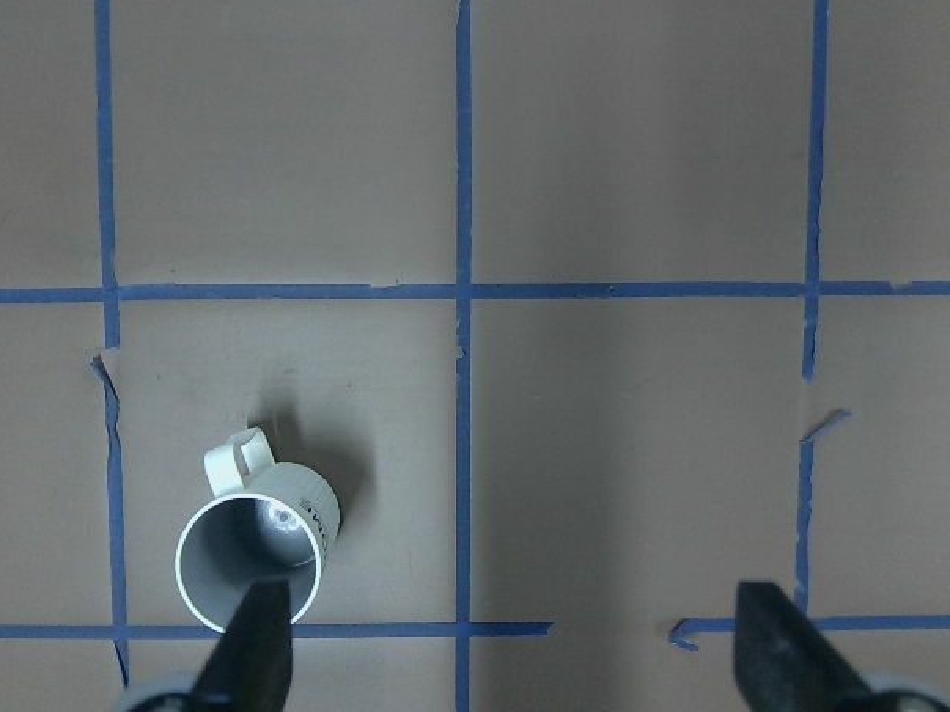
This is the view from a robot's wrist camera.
The gap from the gripper tips to the cup is around 378 mm.
